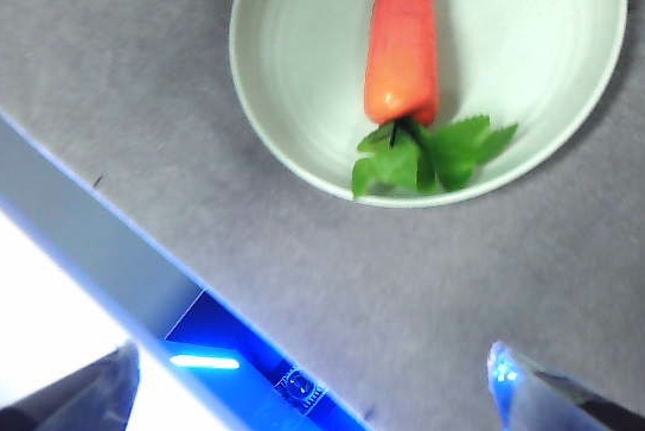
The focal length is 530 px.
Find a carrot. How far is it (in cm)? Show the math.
Pixel: (401, 61)
Endpoints: (369, 48), (435, 48)
Span in the image = 435 − 369 = 66 px
True span ≈ 3.3 cm
Distance from the camera = focal length × true span ÷ span in the image = 530 × 3.3 ÷ 66 = 26.5 cm
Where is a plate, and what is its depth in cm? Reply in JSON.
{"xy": [528, 39], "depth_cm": 28.0}
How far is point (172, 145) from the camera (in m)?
0.328
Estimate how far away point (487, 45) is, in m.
0.285
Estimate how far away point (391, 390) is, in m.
0.281
